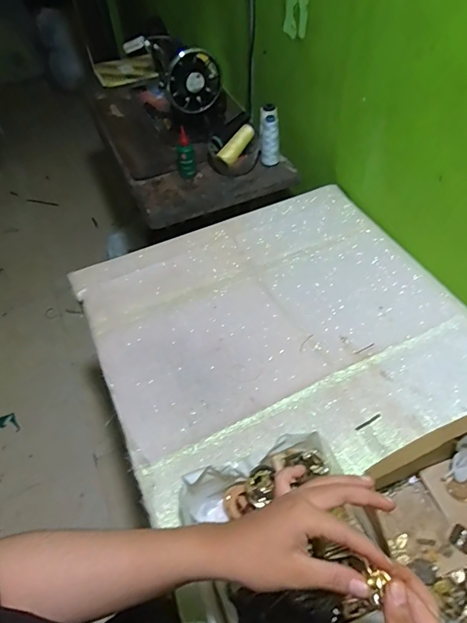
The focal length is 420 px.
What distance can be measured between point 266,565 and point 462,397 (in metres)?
0.45

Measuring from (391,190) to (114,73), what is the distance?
40.12 inches

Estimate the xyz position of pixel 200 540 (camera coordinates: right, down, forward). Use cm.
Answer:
(-2.6, 17.9, 32.7)

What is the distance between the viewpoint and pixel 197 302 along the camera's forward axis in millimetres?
777

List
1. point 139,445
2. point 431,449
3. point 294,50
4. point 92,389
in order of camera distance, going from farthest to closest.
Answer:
point 92,389 > point 294,50 > point 139,445 > point 431,449

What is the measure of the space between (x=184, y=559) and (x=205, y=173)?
0.88 metres

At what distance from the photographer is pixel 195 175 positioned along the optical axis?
102.9 cm

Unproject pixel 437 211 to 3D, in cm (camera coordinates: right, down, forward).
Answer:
(34.4, -16.8, 71.0)

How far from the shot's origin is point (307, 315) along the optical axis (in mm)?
734

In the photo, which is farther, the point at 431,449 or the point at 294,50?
the point at 294,50

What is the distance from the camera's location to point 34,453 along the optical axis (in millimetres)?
1368

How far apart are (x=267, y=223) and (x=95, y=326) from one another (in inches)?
15.83

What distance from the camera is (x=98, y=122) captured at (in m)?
1.14

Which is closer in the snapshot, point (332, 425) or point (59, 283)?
point (332, 425)

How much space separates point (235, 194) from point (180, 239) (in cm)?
20.5

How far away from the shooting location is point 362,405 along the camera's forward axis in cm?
62.4

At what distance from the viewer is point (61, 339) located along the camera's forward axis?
64.75 inches

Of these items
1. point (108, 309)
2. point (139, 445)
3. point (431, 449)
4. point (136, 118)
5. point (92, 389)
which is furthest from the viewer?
point (92, 389)

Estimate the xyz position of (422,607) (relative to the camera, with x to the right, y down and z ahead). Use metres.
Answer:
(0.139, 0.219, 0.309)

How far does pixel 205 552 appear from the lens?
32.1cm

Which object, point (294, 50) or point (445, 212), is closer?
point (445, 212)

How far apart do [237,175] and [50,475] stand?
108.6 centimetres

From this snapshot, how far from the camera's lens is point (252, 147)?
1.00 metres
